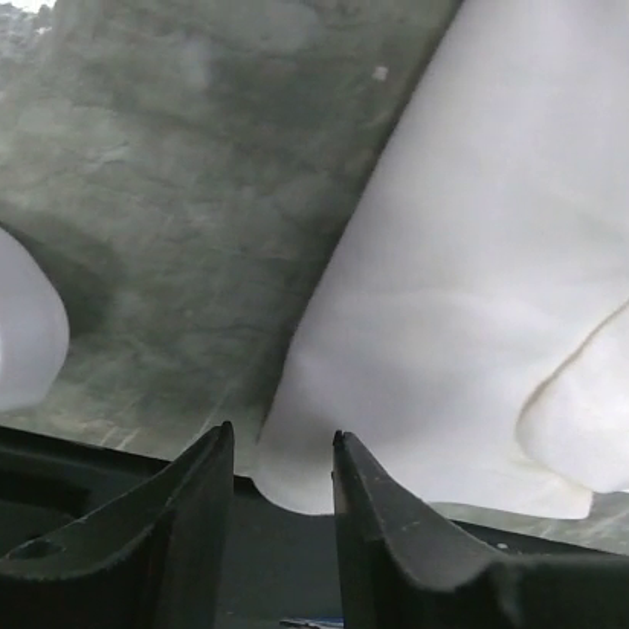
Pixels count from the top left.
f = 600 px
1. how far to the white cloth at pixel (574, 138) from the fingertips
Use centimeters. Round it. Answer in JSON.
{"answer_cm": 10}
